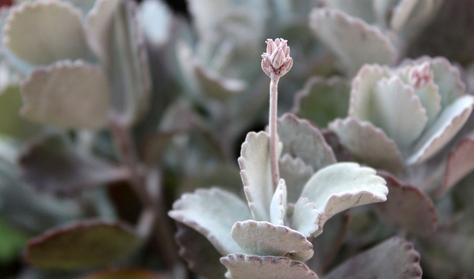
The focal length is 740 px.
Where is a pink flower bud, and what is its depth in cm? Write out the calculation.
Location: (276, 58)
Edges: (274, 78), (278, 38)
Size in pixels = √((278 − 274)² + (78 − 38)²) = 40 px
Actual size ≈ 1.5 cm
Distance from the camera = focal length × actual size / size in pixels = 740 × 1.5 / 40 = 27.8 cm
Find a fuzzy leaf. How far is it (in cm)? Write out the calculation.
Location: (81, 246)
Edges: (24, 255), (138, 237)
Size in pixels = √((138 − 24)² + (255 − 237)²) = 115 px
Actual size ≈ 6.5 cm
Distance from the camera = focal length × actual size / size in pixels = 740 × 6.5 / 115 = 41.8 cm
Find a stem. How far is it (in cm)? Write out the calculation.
Location: (274, 131)
Edges: (273, 74), (275, 188)
Size in pixels = √((275 − 273)² + (188 − 74)²) = 114 px
Actual size ≈ 4.5 cm
Distance from the camera = focal length × actual size / size in pixels = 740 × 4.5 / 114 = 29.2 cm
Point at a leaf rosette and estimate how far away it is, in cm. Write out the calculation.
Location: (279, 204)
Edges: (201, 232), (373, 169)
Size in pixels = √((373 − 201)² + (232 − 169)²) = 183 px
Actual size ≈ 7.6 cm
Distance from the camera = focal length × actual size / size in pixels = 740 × 7.6 / 183 = 30.7 cm
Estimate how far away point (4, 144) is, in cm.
49.2
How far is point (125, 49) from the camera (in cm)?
42.7
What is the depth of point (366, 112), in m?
0.35
